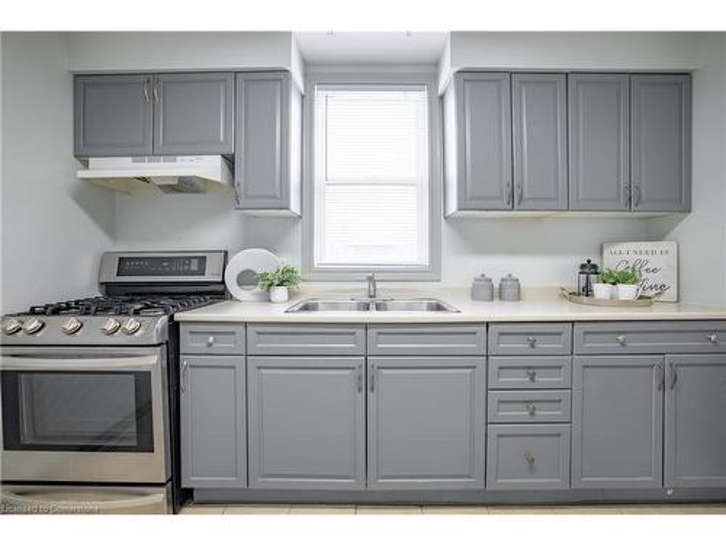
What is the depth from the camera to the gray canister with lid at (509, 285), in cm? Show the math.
Edges: (509, 273), (509, 301)
True span parallel to the image plane ≈ 16.1 cm
Span in the image = 301 - 273 = 28 px
Focal length ≈ 440 px
Depth = focal length × true span / span in the image = 440 × 16.1 / 28 = 253.0 cm
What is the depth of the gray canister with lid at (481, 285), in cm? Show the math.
Edges: (482, 273), (482, 301)
True span parallel to the image plane ≈ 16.3 cm
Span in the image = 301 - 273 = 28 px
Depth = focal length × true span / span in the image = 440 × 16.3 / 28 = 256.1 cm
